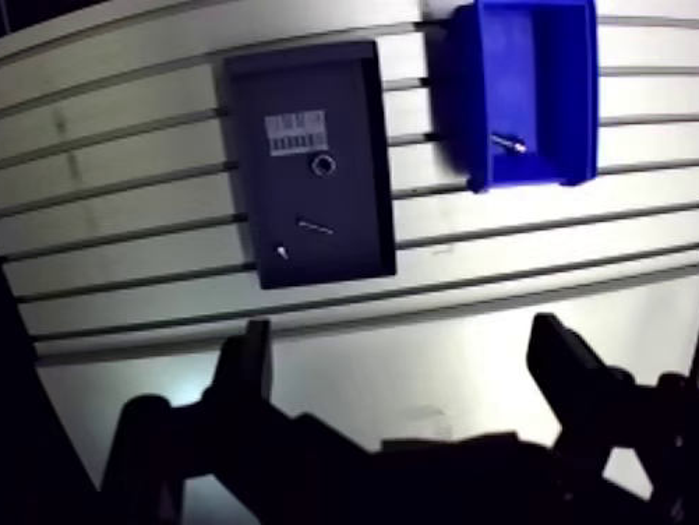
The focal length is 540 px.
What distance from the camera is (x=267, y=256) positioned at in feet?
1.618

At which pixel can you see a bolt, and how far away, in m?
(504,141), 0.466 m

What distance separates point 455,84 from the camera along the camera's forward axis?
17.73 inches

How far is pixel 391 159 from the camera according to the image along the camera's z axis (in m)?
0.475

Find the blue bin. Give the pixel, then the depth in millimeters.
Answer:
(562, 85), 428 millimeters

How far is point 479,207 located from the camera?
19.61 inches

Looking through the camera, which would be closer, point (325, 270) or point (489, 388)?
point (325, 270)

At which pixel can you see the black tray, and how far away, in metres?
(369,152), 0.464 metres

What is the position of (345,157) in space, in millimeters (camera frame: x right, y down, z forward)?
(-3, -92, 464)

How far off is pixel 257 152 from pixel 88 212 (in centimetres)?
17.9

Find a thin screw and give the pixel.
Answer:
(313,225)

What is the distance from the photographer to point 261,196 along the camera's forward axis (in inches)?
18.62

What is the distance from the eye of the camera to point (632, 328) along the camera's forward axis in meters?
0.555

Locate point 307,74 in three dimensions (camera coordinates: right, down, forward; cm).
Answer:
(-3.4, -15.9, 43.3)

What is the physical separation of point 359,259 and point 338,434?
1.326ft

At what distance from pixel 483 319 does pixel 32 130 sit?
19.11 inches

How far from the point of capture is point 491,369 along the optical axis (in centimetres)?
56.1

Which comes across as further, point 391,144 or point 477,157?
point 391,144

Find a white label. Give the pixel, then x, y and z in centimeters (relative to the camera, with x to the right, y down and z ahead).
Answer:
(296,131), at (-4.5, -11.3, 45.3)

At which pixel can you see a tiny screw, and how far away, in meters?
(282,254), 0.493 meters

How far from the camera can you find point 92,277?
1.641 feet

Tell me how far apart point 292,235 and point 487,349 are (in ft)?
0.784
